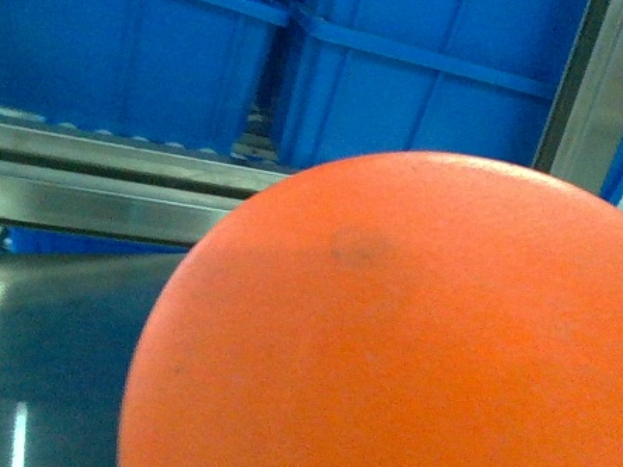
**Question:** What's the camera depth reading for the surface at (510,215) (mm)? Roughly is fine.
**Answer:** 81 millimetres

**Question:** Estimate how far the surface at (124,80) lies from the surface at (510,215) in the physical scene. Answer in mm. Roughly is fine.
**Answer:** 567 millimetres

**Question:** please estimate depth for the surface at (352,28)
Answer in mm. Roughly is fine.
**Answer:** 554 millimetres

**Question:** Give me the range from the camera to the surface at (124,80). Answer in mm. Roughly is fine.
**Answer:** 581 millimetres

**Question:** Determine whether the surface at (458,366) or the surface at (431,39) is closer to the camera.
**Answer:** the surface at (458,366)

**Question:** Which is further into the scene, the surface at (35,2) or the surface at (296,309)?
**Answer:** the surface at (35,2)

